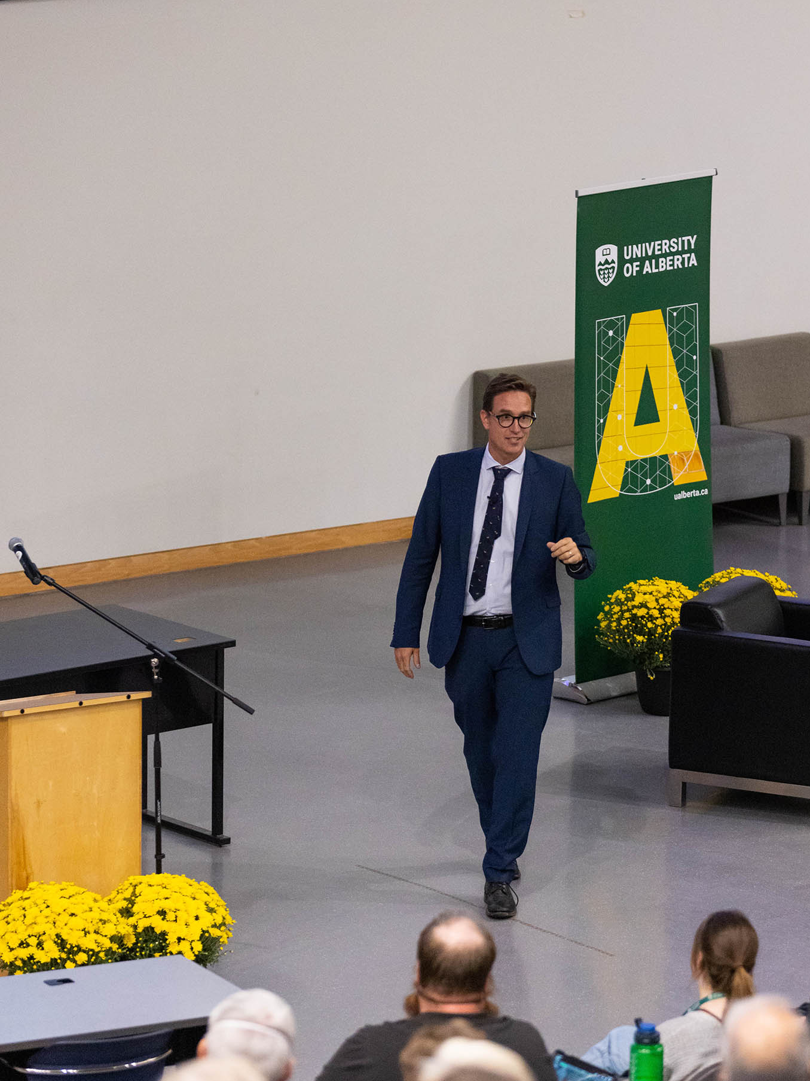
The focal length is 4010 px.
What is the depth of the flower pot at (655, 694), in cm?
1650.5
